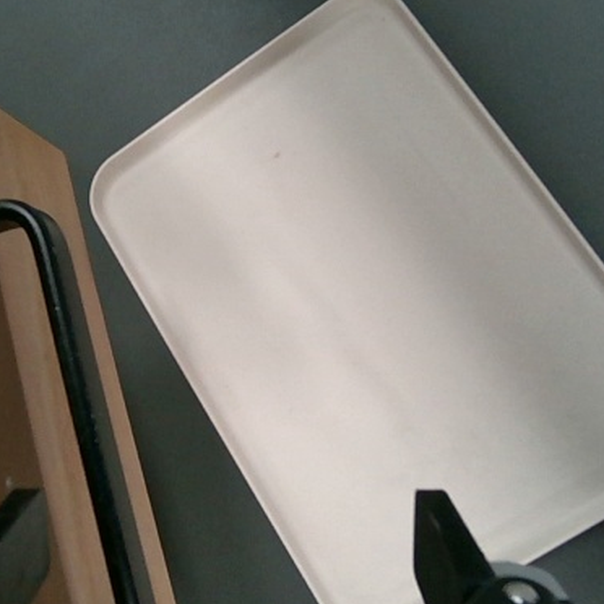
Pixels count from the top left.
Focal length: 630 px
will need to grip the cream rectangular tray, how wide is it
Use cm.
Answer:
around 27.6 cm
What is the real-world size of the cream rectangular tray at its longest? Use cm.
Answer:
around 39.1 cm
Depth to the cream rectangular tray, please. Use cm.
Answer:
around 42.7 cm
